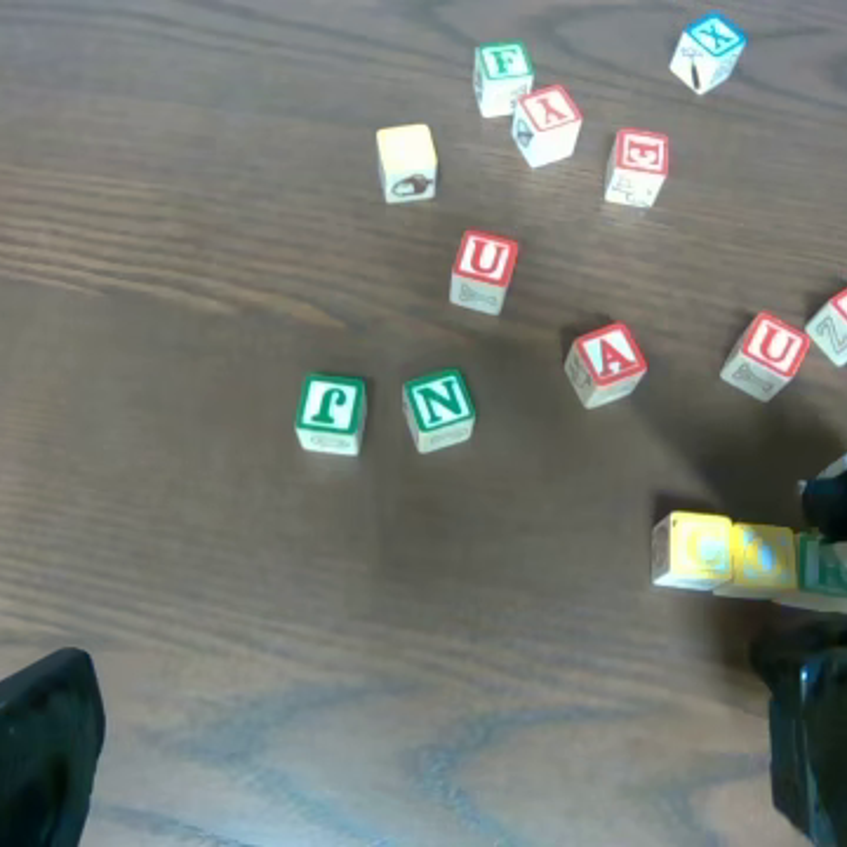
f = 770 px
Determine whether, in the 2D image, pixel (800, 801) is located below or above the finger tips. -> below
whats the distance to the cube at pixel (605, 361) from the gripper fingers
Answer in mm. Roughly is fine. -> 313
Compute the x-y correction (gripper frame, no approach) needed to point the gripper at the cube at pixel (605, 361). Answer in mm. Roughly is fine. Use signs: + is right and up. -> 81, -71
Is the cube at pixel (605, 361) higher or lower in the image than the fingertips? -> higher
